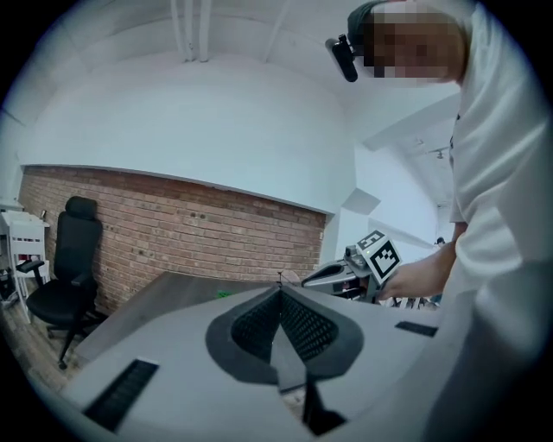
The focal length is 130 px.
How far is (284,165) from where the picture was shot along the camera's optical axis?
38.05 inches

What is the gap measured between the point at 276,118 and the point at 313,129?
37.4 centimetres

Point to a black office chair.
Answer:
[68, 276]

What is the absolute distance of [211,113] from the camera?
0.794 metres

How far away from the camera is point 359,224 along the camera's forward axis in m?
1.132

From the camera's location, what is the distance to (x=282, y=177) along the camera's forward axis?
957 millimetres

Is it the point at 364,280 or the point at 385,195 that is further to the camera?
the point at 385,195

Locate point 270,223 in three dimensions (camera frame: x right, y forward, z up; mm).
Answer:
(-43, 1061, -20)

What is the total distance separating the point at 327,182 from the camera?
3.576 feet

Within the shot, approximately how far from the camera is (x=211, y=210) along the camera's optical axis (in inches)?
36.10

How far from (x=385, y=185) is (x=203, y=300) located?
216.1 centimetres

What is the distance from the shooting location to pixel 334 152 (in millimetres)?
1145

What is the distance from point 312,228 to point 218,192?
86.5cm

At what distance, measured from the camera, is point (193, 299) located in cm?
56.7

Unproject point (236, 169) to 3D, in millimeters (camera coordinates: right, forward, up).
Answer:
(-276, 850, 356)

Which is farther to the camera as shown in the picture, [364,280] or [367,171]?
[367,171]

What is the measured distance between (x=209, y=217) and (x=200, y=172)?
1.078 ft

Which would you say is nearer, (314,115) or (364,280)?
(364,280)
